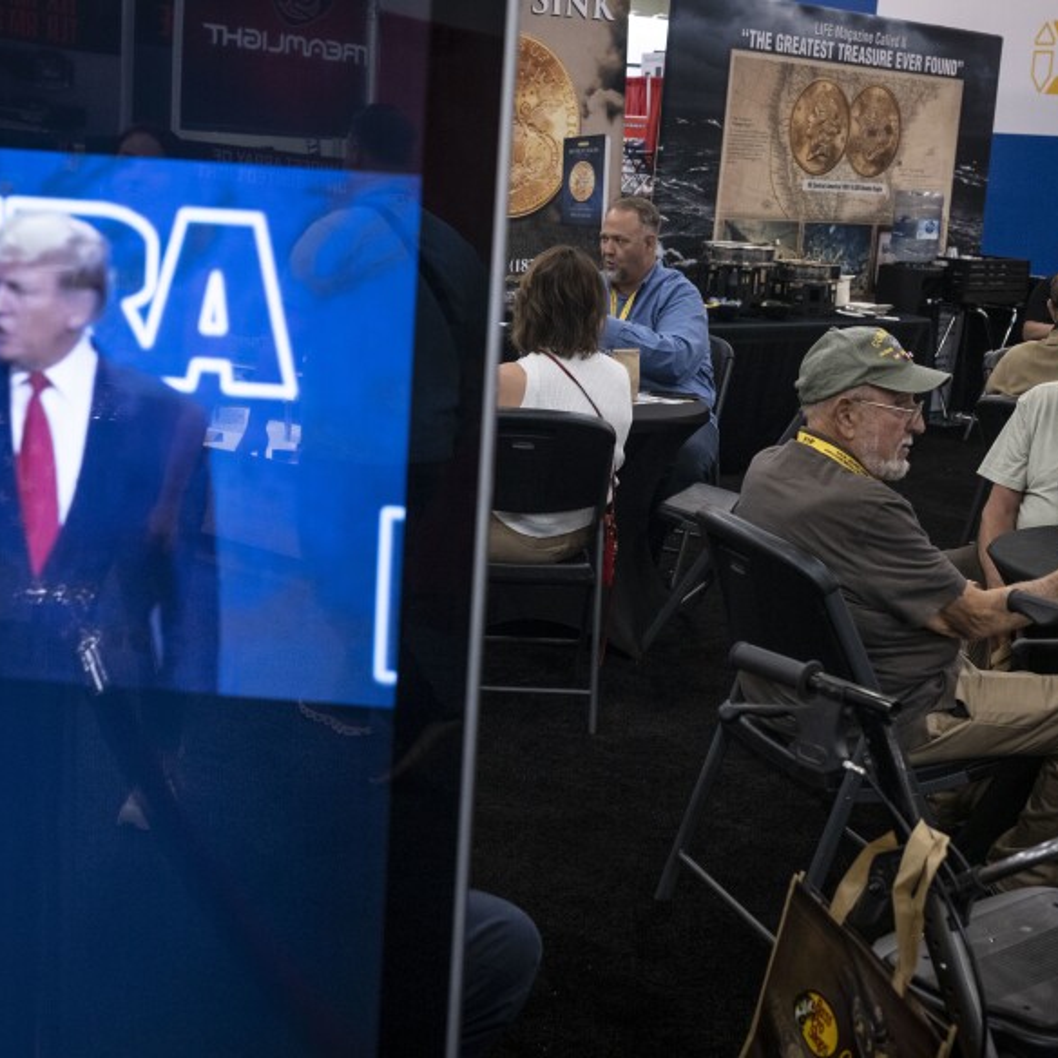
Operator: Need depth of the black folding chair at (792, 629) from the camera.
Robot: 396 cm
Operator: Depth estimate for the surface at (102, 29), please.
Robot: 217 cm
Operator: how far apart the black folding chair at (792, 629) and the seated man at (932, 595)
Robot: 28 cm
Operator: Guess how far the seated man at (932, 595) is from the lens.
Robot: 407 cm
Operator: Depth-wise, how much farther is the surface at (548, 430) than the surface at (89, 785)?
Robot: 278 cm
